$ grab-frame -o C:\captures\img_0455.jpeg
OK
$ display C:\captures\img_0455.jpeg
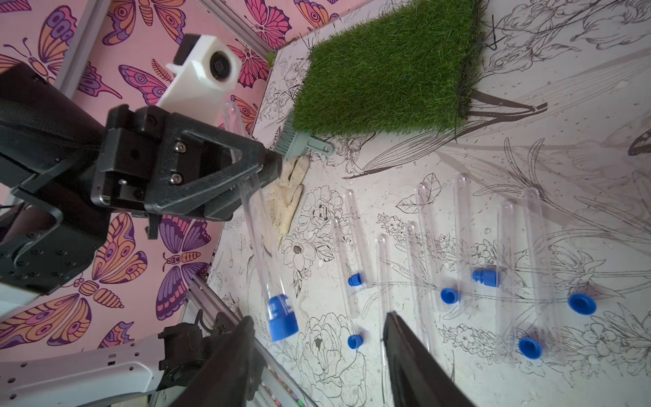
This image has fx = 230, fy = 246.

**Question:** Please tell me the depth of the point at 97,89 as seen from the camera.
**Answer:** 20.6 in.

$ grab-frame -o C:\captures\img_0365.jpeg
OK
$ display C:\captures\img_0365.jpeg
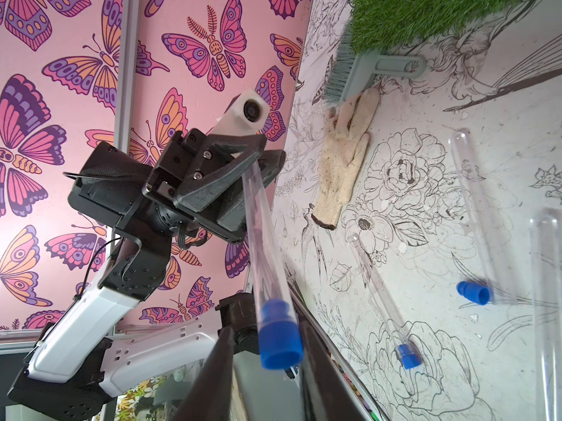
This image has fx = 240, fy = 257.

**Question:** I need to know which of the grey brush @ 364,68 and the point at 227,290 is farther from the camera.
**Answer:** The point at 227,290.

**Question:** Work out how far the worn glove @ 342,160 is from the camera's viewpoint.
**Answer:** 15.2 in.

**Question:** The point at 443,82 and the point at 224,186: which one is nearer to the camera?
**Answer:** The point at 224,186.

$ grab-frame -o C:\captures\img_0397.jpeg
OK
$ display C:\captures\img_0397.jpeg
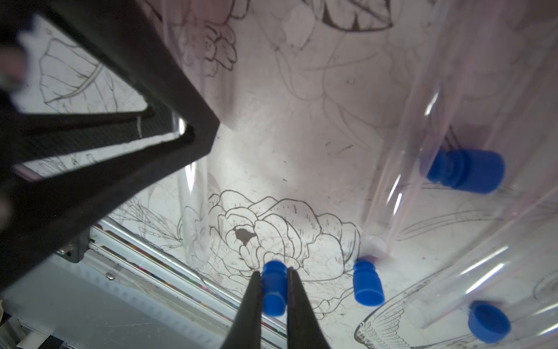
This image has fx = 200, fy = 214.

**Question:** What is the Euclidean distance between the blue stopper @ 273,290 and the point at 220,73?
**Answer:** 3.6 in.

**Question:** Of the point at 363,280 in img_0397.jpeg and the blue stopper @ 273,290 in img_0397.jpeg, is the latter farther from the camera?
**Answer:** Nope.

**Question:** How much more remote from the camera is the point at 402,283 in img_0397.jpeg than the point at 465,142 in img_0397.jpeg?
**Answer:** 1.9 in.

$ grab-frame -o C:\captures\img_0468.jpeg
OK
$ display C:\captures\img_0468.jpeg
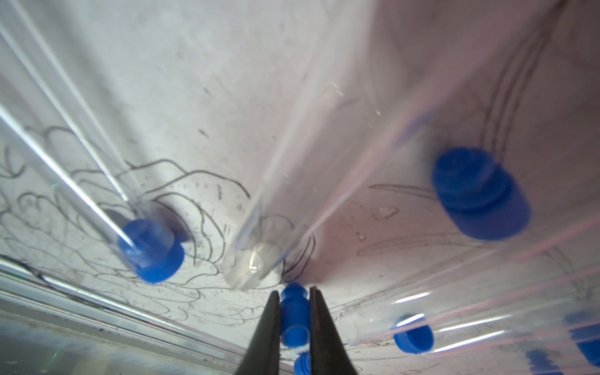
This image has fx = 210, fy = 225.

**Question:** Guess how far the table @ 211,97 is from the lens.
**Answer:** 1.9 in.

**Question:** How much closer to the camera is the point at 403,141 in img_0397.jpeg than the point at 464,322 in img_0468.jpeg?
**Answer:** 1.6 in.

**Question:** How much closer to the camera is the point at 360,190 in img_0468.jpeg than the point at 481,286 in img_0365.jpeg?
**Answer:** 6.0 in.

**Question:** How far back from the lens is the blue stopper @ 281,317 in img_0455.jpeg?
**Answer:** 5.0 in.

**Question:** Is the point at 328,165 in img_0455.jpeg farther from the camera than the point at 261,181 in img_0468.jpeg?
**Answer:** Yep.

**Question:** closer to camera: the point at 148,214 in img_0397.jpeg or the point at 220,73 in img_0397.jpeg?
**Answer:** The point at 220,73 in img_0397.jpeg.

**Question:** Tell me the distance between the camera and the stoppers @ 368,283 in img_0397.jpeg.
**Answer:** 4.2 in.

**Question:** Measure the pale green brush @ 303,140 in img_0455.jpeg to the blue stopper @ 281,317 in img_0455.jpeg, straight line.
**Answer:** 17.0 in.

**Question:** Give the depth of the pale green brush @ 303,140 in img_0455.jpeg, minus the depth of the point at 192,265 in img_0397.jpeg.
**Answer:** 13.7 in.

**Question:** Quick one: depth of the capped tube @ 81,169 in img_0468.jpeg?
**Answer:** 2.4 in.

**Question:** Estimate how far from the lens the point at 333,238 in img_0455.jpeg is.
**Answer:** 15.7 in.

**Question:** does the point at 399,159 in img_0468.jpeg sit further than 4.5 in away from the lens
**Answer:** Nope.

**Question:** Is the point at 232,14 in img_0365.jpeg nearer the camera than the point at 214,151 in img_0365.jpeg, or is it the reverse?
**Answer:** The point at 214,151 in img_0365.jpeg.

